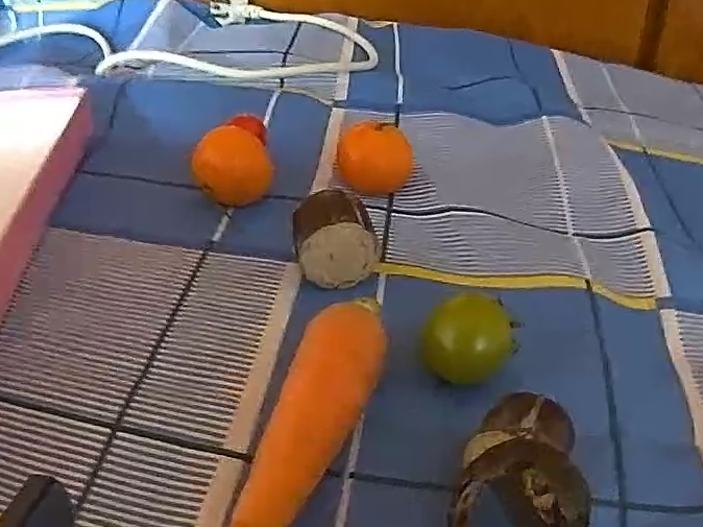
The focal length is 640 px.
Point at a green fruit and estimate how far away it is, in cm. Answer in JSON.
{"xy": [470, 333], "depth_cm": 20.8}
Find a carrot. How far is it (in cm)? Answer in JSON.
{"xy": [337, 357], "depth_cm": 20.1}
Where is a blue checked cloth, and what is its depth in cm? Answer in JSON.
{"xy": [691, 253], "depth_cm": 26.9}
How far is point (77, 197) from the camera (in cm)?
31.6
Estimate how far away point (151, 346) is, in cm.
23.7
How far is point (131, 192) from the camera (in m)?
0.318
